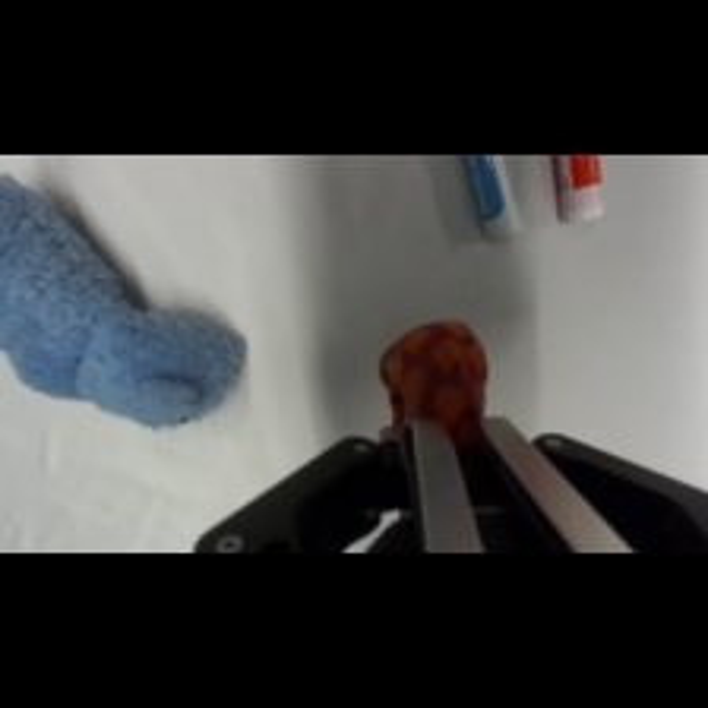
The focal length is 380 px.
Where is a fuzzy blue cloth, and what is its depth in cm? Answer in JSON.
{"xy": [112, 333], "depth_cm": 17.8}
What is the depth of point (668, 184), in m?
0.199
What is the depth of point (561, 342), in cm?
22.2
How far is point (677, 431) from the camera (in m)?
0.235
